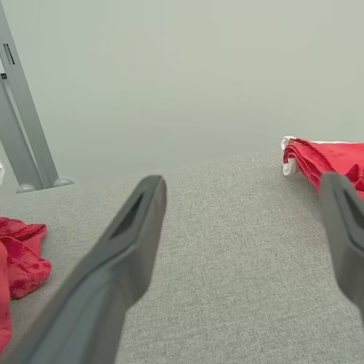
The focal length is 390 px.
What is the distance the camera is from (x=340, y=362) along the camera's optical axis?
22.4cm

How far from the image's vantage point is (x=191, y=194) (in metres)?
0.412

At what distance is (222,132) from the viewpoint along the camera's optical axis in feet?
2.526

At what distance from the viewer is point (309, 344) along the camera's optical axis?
0.782 ft

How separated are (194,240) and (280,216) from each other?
8.2 cm

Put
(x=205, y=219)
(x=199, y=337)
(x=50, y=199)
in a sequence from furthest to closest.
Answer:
(x=50, y=199) > (x=205, y=219) > (x=199, y=337)

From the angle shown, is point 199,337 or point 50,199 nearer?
point 199,337

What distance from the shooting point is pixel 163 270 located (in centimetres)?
31.5

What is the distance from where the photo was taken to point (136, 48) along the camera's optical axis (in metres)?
0.681

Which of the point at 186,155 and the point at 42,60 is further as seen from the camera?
the point at 186,155

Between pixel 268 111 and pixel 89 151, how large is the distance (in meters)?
0.355

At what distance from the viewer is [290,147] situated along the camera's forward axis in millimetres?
380

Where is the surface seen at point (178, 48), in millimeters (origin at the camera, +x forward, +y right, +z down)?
(685, -5, -238)

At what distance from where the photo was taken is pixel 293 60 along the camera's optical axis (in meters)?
0.710

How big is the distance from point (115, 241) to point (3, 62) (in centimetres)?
69.3

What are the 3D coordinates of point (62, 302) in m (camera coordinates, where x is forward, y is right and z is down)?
(0.073, -0.021, 0.021)

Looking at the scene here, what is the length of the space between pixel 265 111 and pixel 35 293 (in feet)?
1.857

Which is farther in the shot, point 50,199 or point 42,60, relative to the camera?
point 42,60

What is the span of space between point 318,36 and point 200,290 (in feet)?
1.924

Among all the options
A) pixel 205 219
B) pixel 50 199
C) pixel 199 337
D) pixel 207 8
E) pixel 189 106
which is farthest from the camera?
pixel 189 106

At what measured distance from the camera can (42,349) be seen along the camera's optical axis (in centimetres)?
6.5

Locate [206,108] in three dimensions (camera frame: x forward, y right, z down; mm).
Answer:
(742, 48, -141)

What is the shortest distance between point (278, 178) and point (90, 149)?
449 mm
